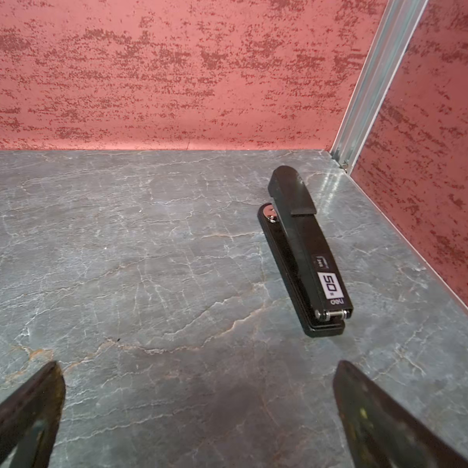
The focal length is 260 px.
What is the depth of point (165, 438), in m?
0.159
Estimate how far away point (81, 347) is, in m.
0.195
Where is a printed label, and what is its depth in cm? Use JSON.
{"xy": [328, 278], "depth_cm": 20.1}
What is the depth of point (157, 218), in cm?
30.0
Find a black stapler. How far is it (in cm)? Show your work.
Position in the image: (296, 241)
Endpoints: (271, 176), (336, 334)
Apparent size = sqrt((336 - 271)^2 + (334 - 176)^2) = 171 px
Actual size ≈ 14.5 cm
Distance from the camera = focal length * actual size / apparent size = 260 * 14.5 / 171 = 22.0 cm
